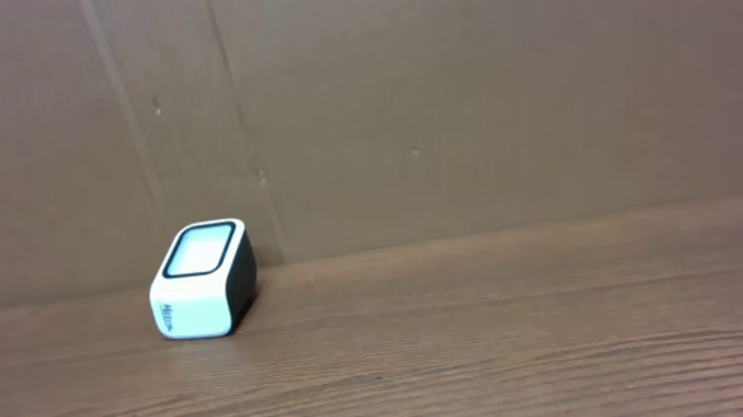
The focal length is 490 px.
Find the distance between the scanner and the camera. Report lengths in m.
Answer: 0.504 m
check: width of the scanner < 0.2 m? Answer yes or no.
Answer: yes
